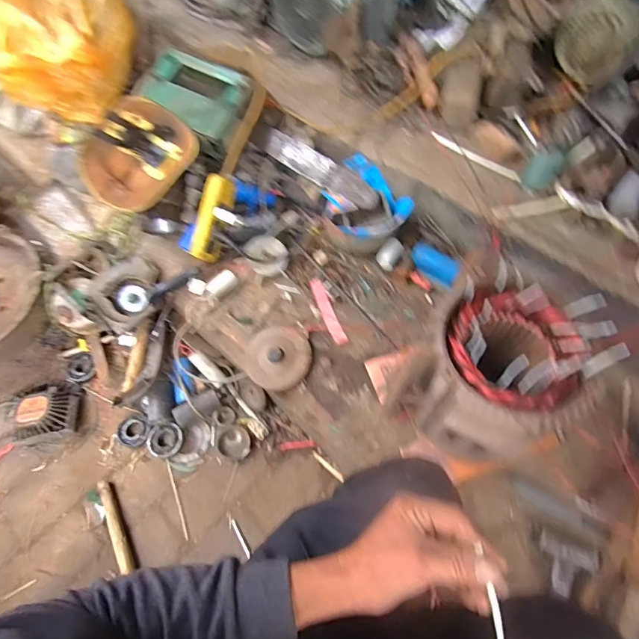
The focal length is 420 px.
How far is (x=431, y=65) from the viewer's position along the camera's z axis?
101.8 centimetres

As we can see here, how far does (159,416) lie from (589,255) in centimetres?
102.3

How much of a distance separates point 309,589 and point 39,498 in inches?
35.95

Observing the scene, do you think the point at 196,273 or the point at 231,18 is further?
the point at 231,18

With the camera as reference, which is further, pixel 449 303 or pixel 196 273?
pixel 196 273

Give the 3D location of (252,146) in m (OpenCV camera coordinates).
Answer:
(-0.171, -0.445, 1.101)

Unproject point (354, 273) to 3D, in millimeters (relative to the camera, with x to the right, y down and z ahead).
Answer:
(86, -112, 1029)

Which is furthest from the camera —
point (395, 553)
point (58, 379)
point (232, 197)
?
point (58, 379)

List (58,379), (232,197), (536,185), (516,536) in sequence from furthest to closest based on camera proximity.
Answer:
(58,379), (232,197), (536,185), (516,536)

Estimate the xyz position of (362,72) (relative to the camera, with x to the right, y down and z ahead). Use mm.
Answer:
(105, -606, 1046)

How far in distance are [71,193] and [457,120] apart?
1.029 meters

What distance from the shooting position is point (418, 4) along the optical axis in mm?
1119

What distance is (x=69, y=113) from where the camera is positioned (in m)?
1.110

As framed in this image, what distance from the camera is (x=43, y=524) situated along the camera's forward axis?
3.124 ft

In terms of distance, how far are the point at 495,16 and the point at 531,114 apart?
271mm

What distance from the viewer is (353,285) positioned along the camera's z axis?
1.014 m

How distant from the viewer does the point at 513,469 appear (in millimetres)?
807

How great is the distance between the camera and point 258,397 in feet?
3.372

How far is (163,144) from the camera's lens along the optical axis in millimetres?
974

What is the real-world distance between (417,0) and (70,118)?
3.116 ft

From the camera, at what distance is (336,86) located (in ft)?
3.697

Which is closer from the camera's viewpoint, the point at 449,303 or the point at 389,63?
the point at 449,303

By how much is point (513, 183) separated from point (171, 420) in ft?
3.171
